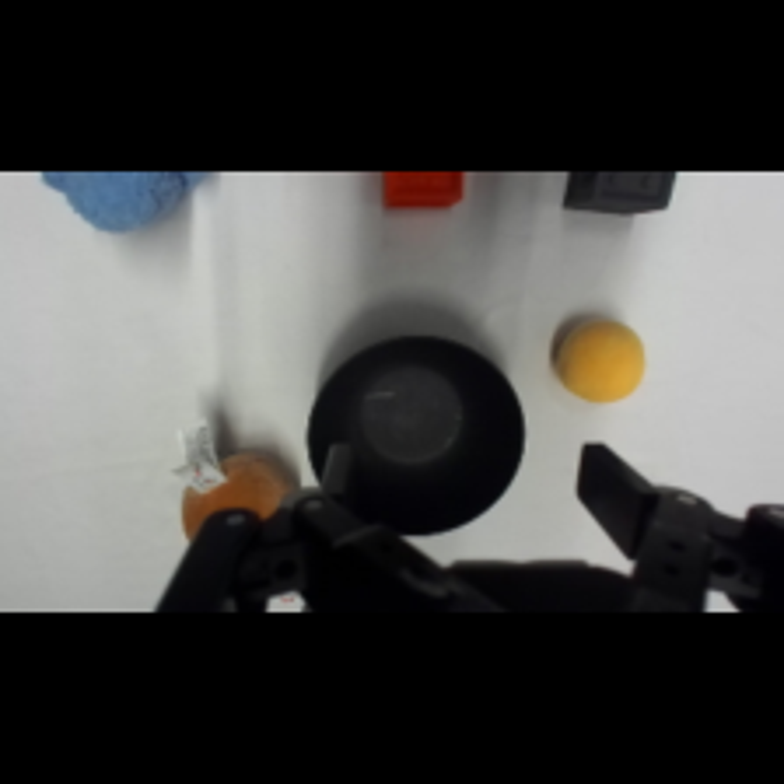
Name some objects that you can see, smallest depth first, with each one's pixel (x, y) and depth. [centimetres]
- yellow ball: [603, 362], 33.0 cm
- orange plush toy: [257, 484], 35.7 cm
- black bowl: [435, 435], 39.1 cm

